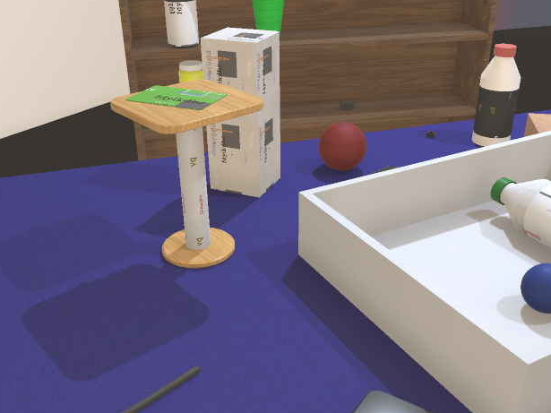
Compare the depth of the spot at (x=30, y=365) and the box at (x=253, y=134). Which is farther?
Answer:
The farther one is the box at (x=253, y=134).
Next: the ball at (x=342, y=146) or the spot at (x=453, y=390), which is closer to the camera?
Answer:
That would be the spot at (x=453, y=390).
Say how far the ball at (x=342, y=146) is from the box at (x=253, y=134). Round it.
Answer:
About 5 in.
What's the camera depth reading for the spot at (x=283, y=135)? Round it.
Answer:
The spot at (x=283, y=135) sits about 70 in away.
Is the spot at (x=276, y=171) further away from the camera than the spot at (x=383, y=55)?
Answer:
no
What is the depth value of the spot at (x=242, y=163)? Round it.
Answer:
I'd estimate 31 in.
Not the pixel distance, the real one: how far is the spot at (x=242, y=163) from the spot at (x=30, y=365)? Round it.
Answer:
It's about 14 in.
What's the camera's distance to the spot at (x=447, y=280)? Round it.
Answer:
Roughly 24 in from the viewpoint.
